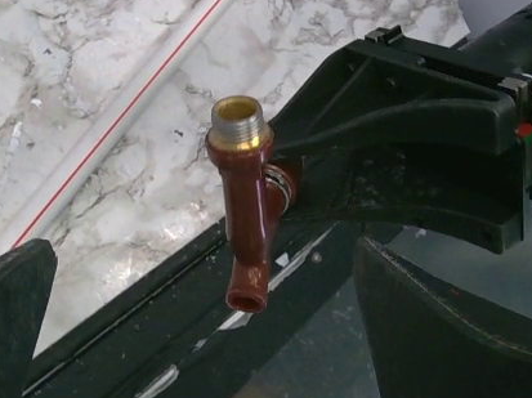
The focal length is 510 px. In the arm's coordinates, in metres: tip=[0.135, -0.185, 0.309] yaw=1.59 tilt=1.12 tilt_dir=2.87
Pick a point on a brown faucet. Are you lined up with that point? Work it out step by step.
Brown faucet: pixel (260, 188)
Going straight down, the gripper lands at: (26, 262)
Gap right in the image ≈ 0.048 m
Gap up in the image ≈ 0.028 m
Image right, in the arm's axes = (cos(yaw), sin(yaw)) = (cos(1.59), sin(1.59)) = (-0.019, 1.000)
Image up, in the arm's axes = (-sin(yaw), cos(yaw)) = (-1.000, -0.019)
Move = gap right × image right + gap up × image up = 0.048 × (-0.019, 1.000) + 0.028 × (-1.000, -0.019) = (-0.029, 0.047) m
Goal = tip + move = (0.135, -0.185) + (-0.029, 0.047) = (0.106, -0.138) m
Distance to move = √((-0.029)² + 0.047²) = 0.055 m
Lined up (within 0.02 m)? 0.055 ≥ 0.02, so no
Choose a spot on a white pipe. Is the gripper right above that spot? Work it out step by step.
White pipe: pixel (54, 195)
Going straight down, the gripper lands at: (26, 262)
Gap right in the image ≈ 0.013 m
Gap up in the image ≈ 0.052 m
Image right, in the arm's axes = (cos(yaw), sin(yaw)) = (cos(1.59), sin(1.59)) = (-0.019, 1.000)
Image up, in the arm's axes = (-sin(yaw), cos(yaw)) = (-1.000, -0.019)
Move = gap right × image right + gap up × image up = 0.013 × (-0.019, 1.000) + 0.052 × (-1.000, -0.019) = (-0.052, 0.012) m
Goal = tip + move = (0.135, -0.185) + (-0.052, 0.012) = (0.083, -0.173) m
Distance to move = √((-0.052)² + 0.012²) = 0.053 m
Lined up (within 0.02 m)? 0.053 ≥ 0.02, so no
